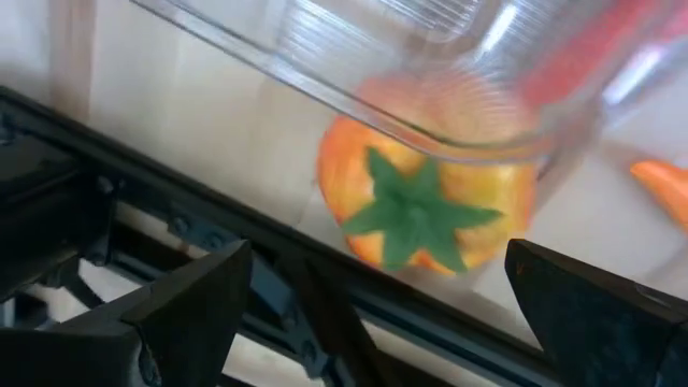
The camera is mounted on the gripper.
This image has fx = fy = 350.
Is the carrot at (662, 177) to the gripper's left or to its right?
Right
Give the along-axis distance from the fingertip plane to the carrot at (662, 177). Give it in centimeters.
4.7 cm
